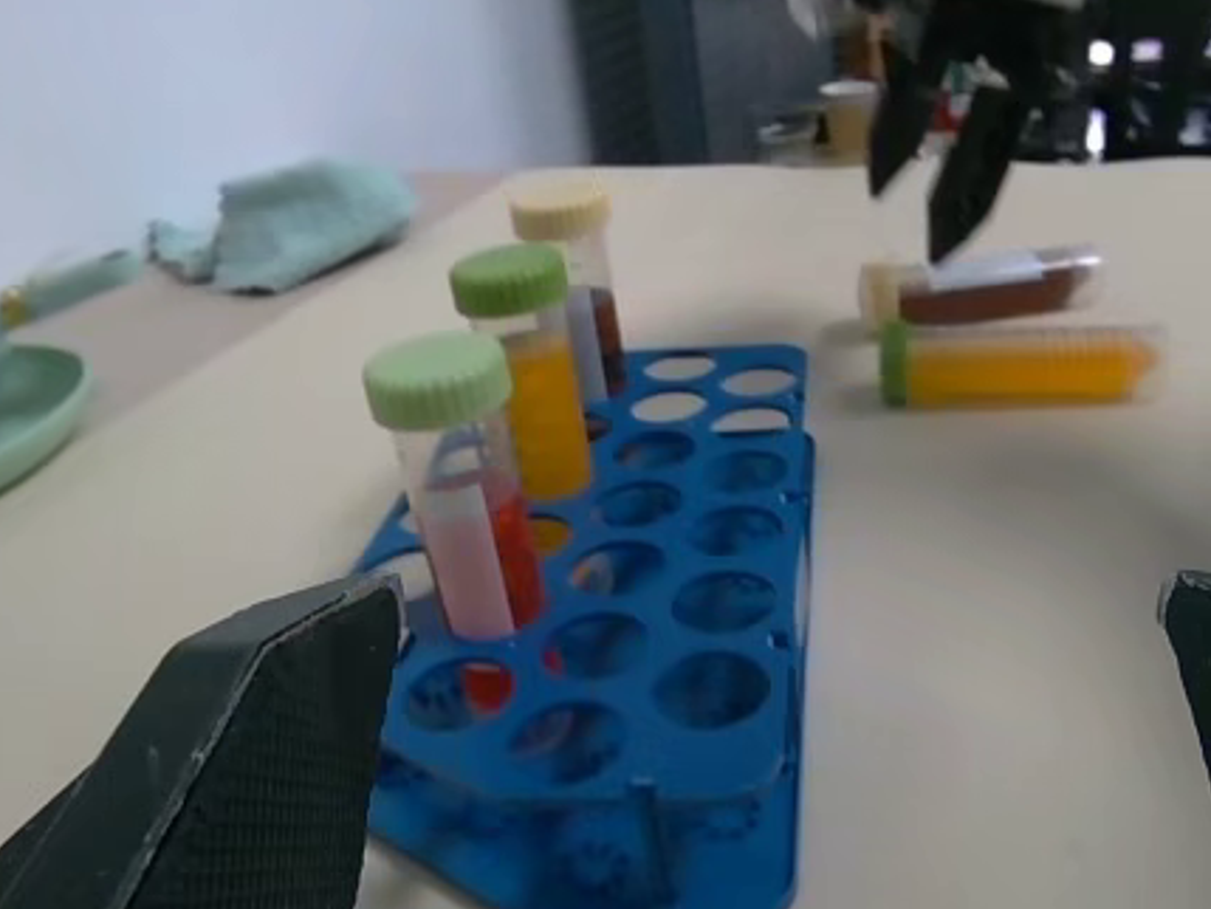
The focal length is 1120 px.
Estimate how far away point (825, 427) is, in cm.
45.9
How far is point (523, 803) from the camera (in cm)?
23.7
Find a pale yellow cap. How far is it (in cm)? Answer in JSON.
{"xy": [557, 213], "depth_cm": 37.5}
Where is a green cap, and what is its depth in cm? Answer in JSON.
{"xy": [438, 382], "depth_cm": 25.1}
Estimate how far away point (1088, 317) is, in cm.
52.5
